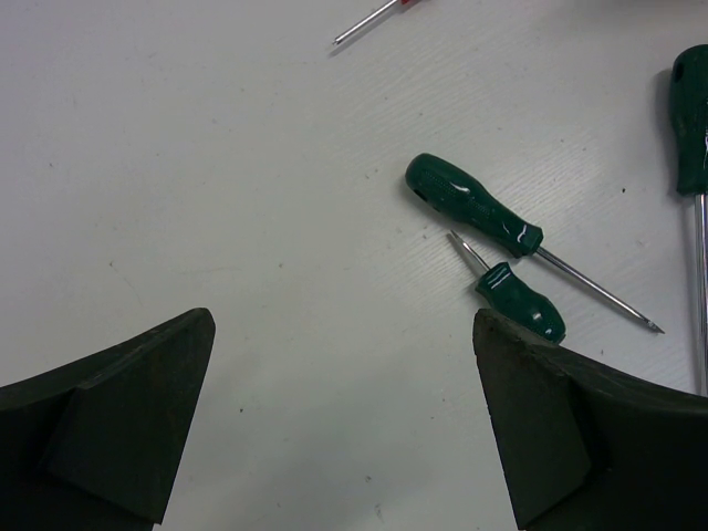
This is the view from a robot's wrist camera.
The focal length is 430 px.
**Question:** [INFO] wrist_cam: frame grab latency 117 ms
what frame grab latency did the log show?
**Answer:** 117 ms

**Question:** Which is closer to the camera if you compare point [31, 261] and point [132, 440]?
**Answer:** Point [132, 440]

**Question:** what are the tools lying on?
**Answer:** a white, speckled surface

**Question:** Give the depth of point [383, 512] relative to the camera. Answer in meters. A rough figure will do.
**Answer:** 0.27 m

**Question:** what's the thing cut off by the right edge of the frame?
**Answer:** It's a screwdriver with a dark green handle and a metal shaft.

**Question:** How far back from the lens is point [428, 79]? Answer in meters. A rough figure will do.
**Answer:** 0.31 m

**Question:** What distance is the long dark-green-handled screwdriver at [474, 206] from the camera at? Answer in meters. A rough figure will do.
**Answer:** 0.27 m

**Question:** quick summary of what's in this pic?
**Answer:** A few screwdrivers, mostly green-handled, lie on a white surface with two dark gripper fingers in the lower corners.

